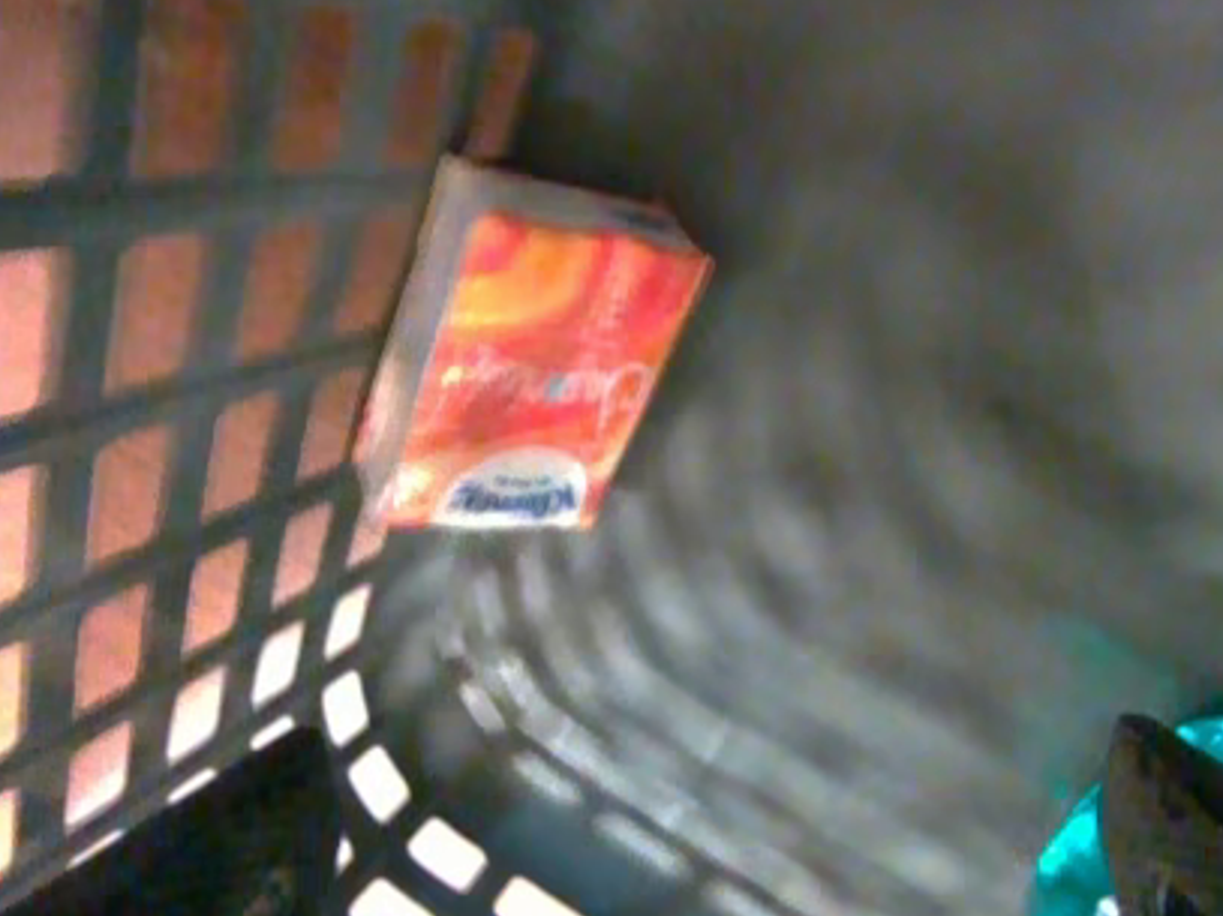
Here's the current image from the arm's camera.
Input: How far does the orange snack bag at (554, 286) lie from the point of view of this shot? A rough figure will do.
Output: 7 in or so.
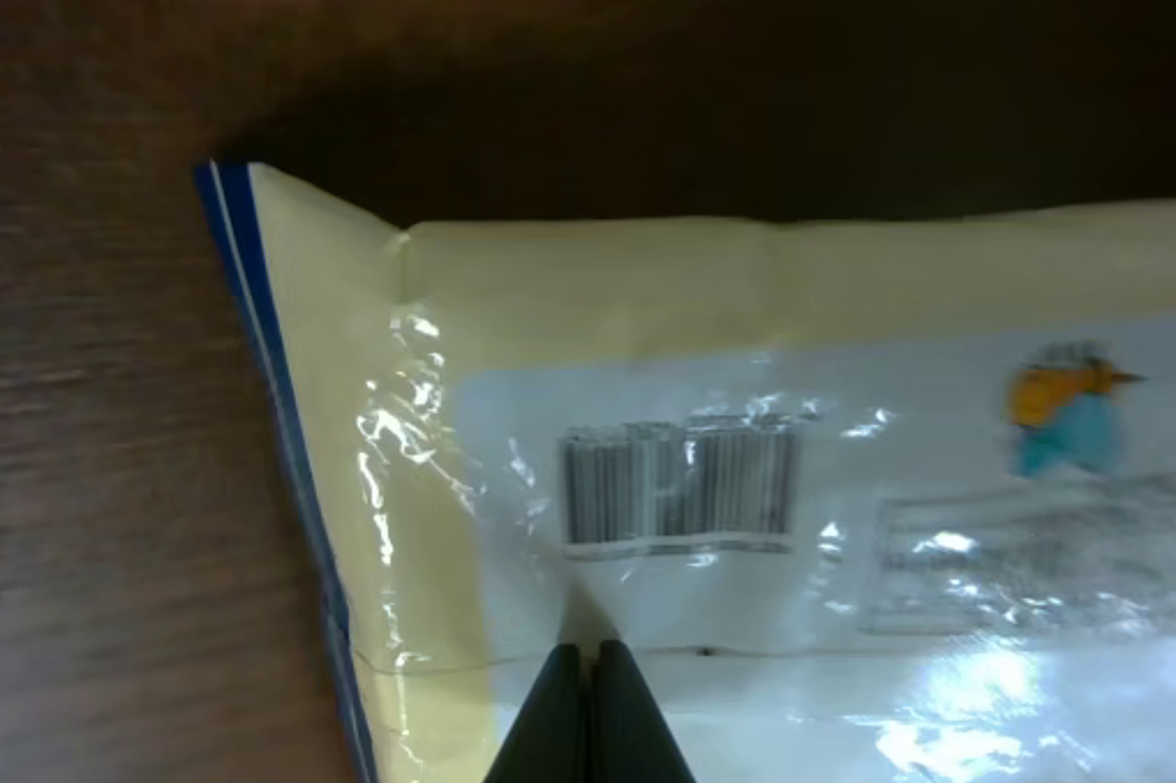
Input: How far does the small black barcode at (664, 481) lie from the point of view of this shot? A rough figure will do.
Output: 4 in or so.
